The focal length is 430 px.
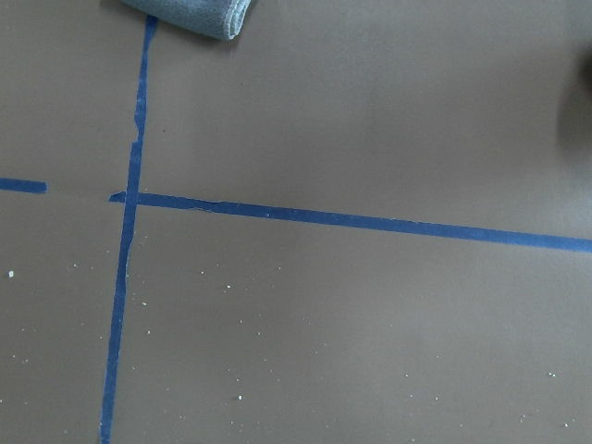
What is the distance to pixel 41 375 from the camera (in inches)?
13.95

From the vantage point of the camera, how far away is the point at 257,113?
1.137ft

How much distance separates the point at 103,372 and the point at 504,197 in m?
0.355

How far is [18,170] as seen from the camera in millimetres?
355

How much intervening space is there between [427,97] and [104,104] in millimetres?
263

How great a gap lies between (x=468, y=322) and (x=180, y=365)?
235mm

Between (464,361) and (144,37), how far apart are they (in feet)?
1.208

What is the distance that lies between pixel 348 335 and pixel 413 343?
53 millimetres

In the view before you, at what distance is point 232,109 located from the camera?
347 millimetres

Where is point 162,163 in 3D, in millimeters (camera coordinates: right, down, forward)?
(-110, -47, 350)

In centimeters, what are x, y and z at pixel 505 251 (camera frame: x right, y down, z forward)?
(16.5, 2.4, 33.9)

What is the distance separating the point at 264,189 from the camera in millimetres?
347

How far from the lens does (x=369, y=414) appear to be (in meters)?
0.344

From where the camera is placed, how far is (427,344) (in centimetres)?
34.2

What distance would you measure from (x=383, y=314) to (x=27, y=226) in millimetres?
302

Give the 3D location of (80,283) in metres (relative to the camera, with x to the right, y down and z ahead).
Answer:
(-0.179, 0.052, 0.353)

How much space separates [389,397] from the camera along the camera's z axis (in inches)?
13.51

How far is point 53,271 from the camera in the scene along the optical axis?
35.4cm
